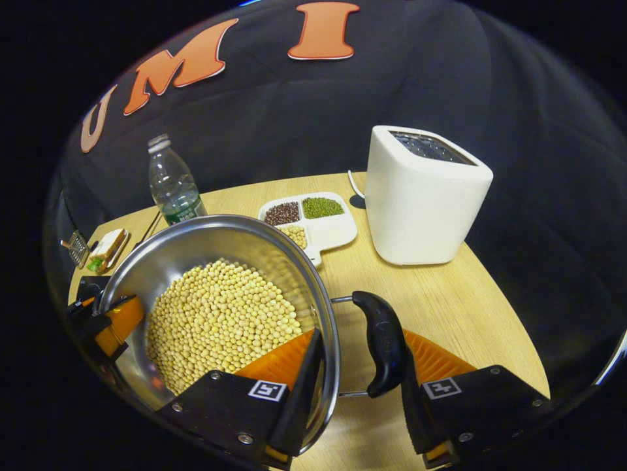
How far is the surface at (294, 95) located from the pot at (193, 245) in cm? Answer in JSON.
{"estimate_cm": 46.8}
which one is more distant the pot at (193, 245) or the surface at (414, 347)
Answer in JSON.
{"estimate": "pot at (193, 245)"}
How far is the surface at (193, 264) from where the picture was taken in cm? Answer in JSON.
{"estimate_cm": 23.8}
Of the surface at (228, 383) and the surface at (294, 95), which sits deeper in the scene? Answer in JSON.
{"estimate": "surface at (294, 95)"}
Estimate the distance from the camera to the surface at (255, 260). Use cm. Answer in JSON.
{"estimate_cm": 22.3}
